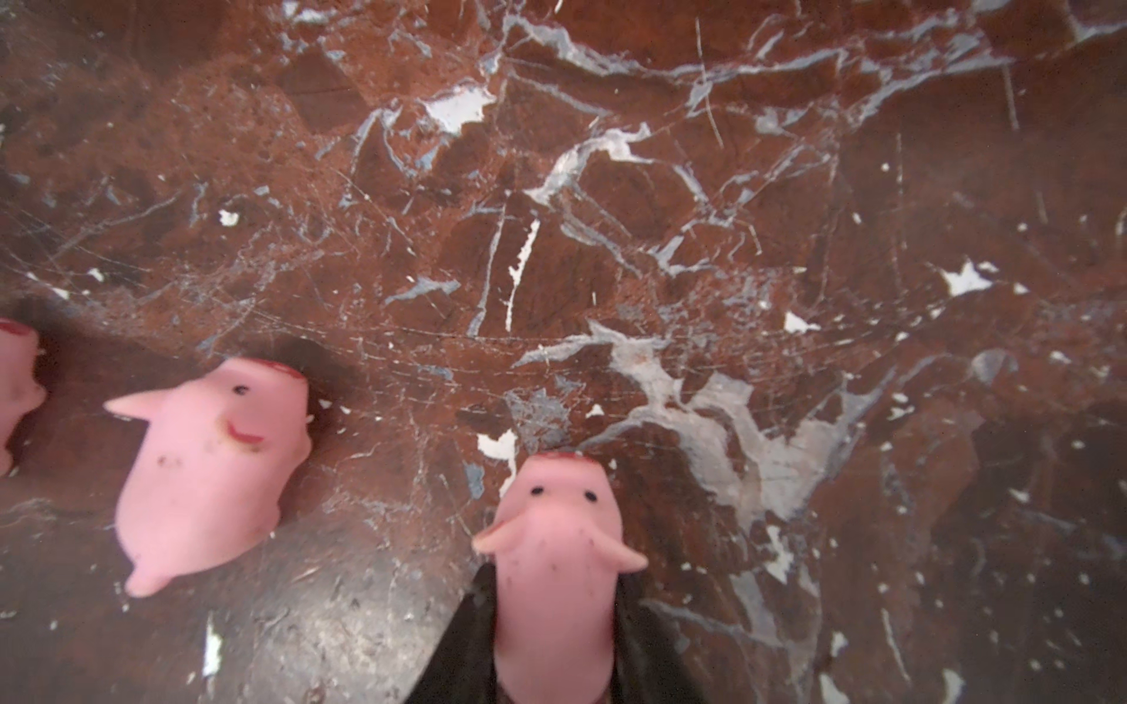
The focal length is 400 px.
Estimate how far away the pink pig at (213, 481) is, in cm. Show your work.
Real size ≈ 4.0 cm
Endpoints: (204, 376), (221, 563)
Size in pixels = √((221 - 204)² + (563 - 376)²) = 188 px
Distance from the camera = focal length · real size / size in pixels = 400 · 4.0 / 188 = 8.5 cm
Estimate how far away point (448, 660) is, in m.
0.07
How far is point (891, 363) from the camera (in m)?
0.11
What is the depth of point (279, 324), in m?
0.12
